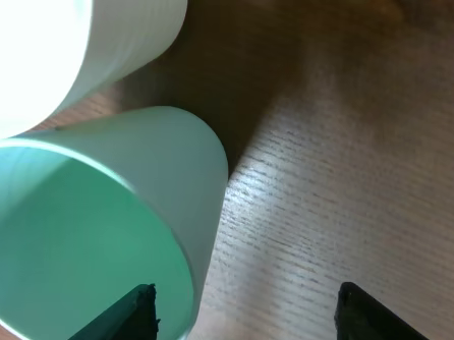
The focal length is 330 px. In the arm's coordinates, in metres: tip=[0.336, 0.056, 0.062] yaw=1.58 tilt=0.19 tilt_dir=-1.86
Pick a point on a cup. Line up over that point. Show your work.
Cup: at (76, 210)
Spot straight below the gripper: (263, 194)
Gap right in the image ≈ -0.073 m
Gap up in the image ≈ 0.005 m, ignoring height (the point only appears below the landing spot because of the viewpoint)
Image right, in the arm's axes = (cos(yaw), sin(yaw)) = (cos(1.58), sin(1.58)) = (-0.009, 1.000)
Image up, in the arm's axes = (-sin(yaw), cos(yaw)) = (-1.000, -0.009)
Move = gap right × image right + gap up × image up = -0.073 × (-0.009, 1.000) + 0.005 × (-1.000, -0.009) = (-0.004, -0.073) m
Target = tip + move = (0.336, 0.056) + (-0.004, -0.073) = (0.332, -0.017) m
Length of the move = √((-0.004)² + (-0.073)²) = 0.073 m
Lined up to begin with (within 0.02 m)? 0.073 ≥ 0.02, so no
